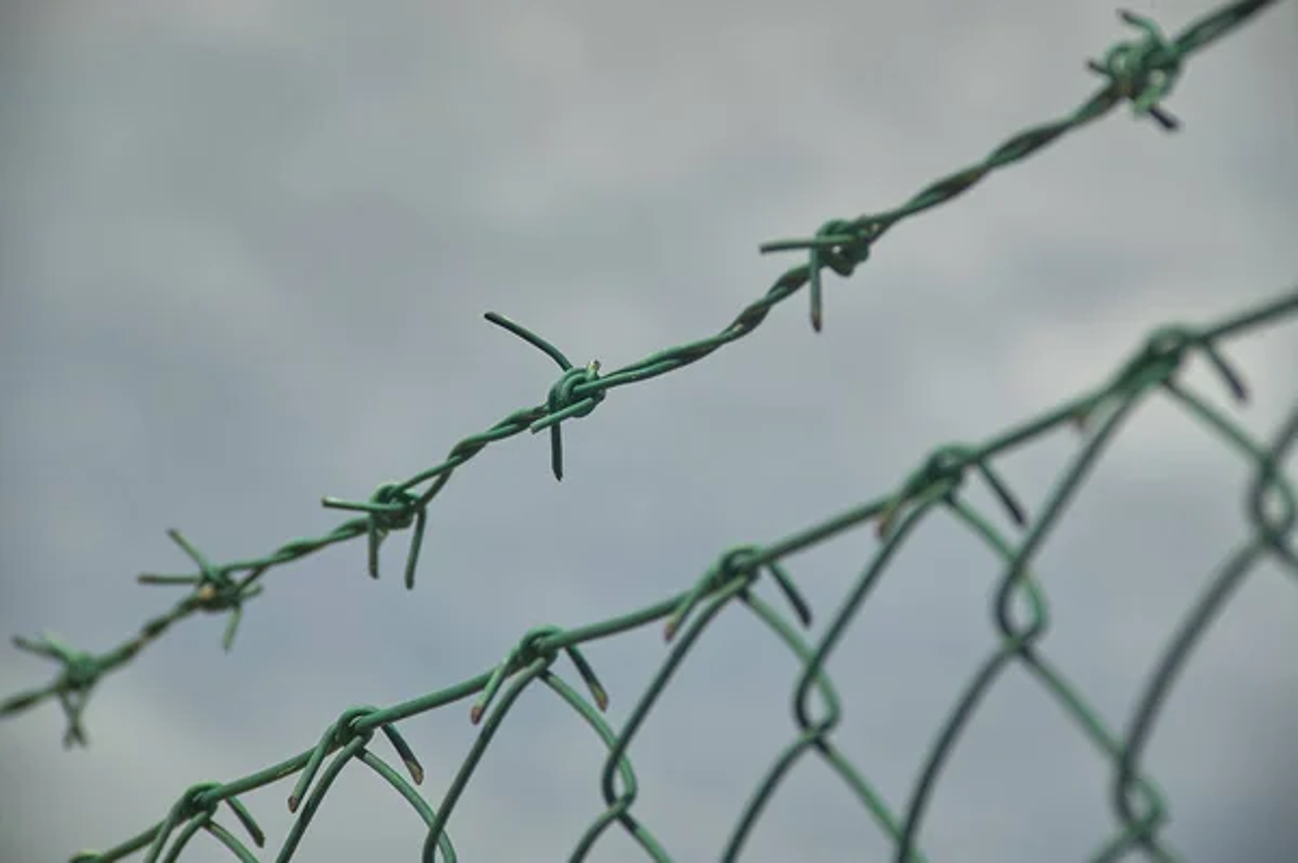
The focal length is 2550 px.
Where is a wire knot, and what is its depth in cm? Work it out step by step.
Location: (559, 392)
Endpoints: (500, 314), (561, 479)
Span in the image = √((561 - 500)² + (479 - 314)²) = 176 px
Actual span ≈ 4.0 cm
Distance = focal length × actual span / span in the image = 2550 × 4.0 / 176 = 58.0 cm
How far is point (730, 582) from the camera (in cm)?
48.3
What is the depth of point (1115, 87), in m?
0.473
